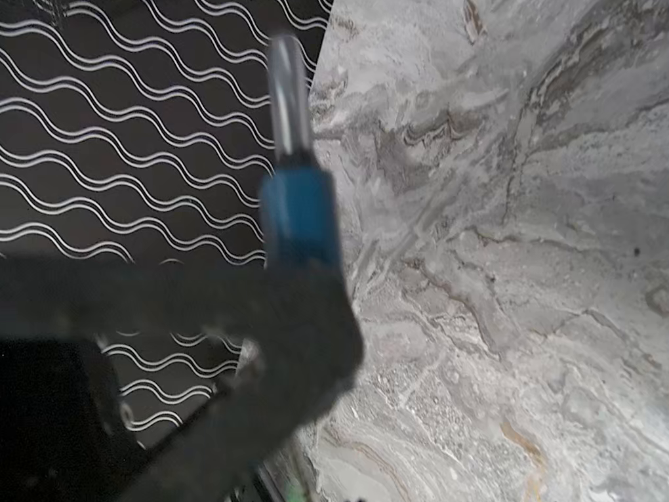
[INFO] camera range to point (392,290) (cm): 34
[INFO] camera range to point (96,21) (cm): 53
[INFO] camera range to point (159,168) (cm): 58
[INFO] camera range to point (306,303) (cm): 6
